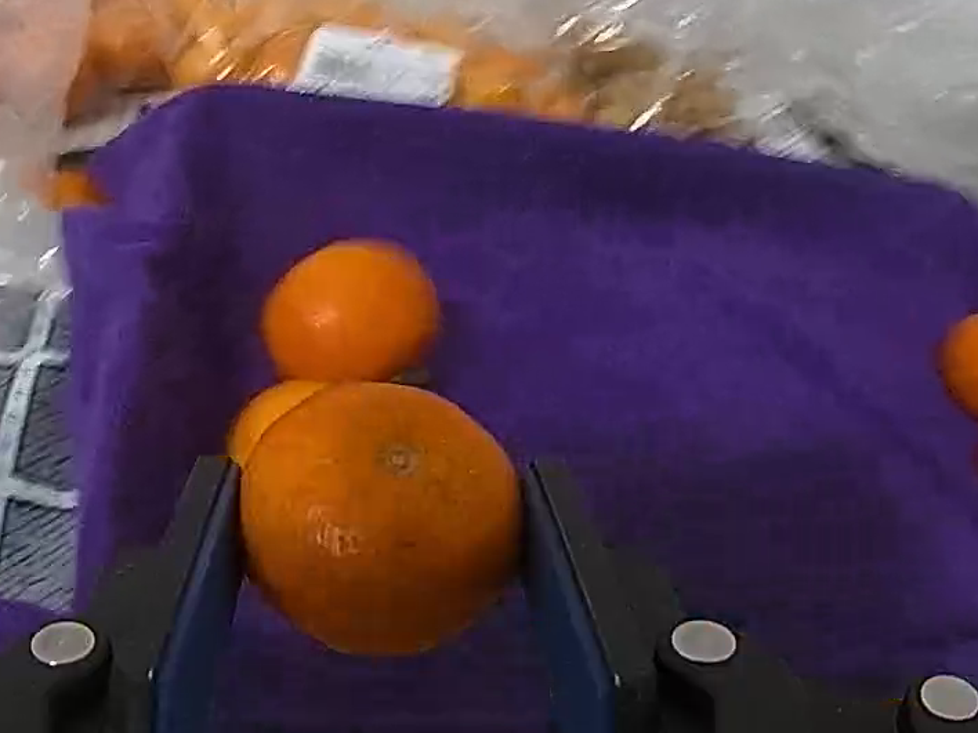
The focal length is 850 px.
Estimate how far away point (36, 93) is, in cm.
25.3
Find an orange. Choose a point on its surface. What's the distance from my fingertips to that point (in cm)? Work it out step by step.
Where the fingertips would meet: pixel (381, 486), depth ≈ 13.1 cm
Orange: pixel (381, 518), depth ≈ 10.1 cm
Ahead = object depth - fingertip depth = 10.1 - 13.1 = -3.0 cm
Right of the fingertips ≈ 0.0 cm
Down from the fingertips ≈ -0.4 cm
Straight-line distance = √(ahead² + right² + down²) = √((-3.0)² + 0.0² + (-0.4)²) = 3.0 cm
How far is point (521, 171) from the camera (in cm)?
28.6
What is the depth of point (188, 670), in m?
0.08
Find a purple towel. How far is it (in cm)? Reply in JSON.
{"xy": [705, 326], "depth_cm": 26.5}
